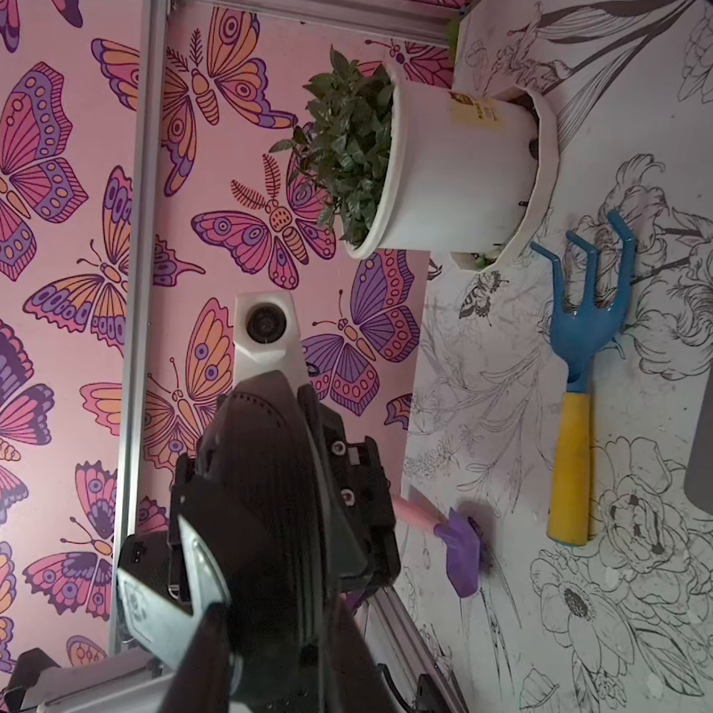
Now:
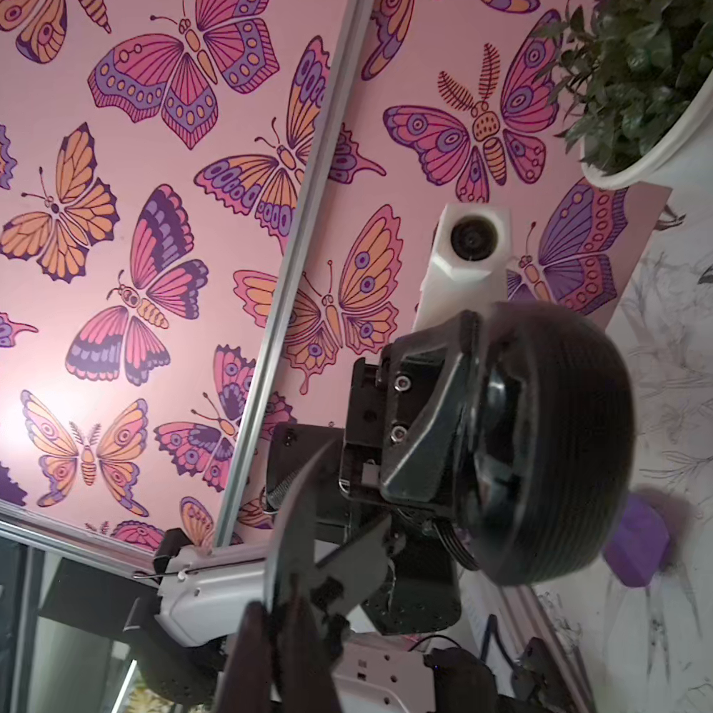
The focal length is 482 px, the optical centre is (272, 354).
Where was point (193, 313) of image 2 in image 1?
[45, 438]
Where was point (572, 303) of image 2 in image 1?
[390, 351]
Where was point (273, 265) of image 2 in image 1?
[117, 373]
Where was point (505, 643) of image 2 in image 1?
[401, 690]
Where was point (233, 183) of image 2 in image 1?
[64, 304]
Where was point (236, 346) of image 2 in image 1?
[96, 461]
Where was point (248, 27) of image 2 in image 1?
[52, 166]
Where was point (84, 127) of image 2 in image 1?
out of view
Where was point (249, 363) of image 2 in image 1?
[112, 474]
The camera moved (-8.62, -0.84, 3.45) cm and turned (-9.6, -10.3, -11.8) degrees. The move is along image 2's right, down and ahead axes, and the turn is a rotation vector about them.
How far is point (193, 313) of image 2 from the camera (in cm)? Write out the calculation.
Match in image 1: (45, 438)
Lens distortion: small
With the camera's turn undone = (45, 438) rotated by (9.6, 10.3, 11.8) degrees = (141, 318)
Parallax in x = 141 − 193 = -52 px
Pixels from centre = 141 − 272 = -131 px
Depth = (focal length × move right − pixels from centre × move ahead) ÷ parallax = (482 × (-8.62) − (-131) × 3.45) ÷ (-52) = (-4154.84 − (-451.95)) ÷ (-52) = -3702.89 ÷ (-52) = 71.2 cm
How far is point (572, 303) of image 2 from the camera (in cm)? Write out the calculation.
Match in image 1: (390, 351)
Lens distortion: small
With the camera's turn undone = (390, 351) rotated by (9.6, 10.3, 11.8) degrees = (495, 303)
Parallax in x = 495 − 572 = -77 px
Pixels from centre = 495 − 272 = 223 px
Depth = (focal length × move right − pixels from centre × move ahead) ÷ parallax = (482 × (-8.62) − 223 × 3.45) ÷ (-77) = (-4154.84 − 769.35) ÷ (-77) = -4924.19 ÷ (-77) = 64.0 cm
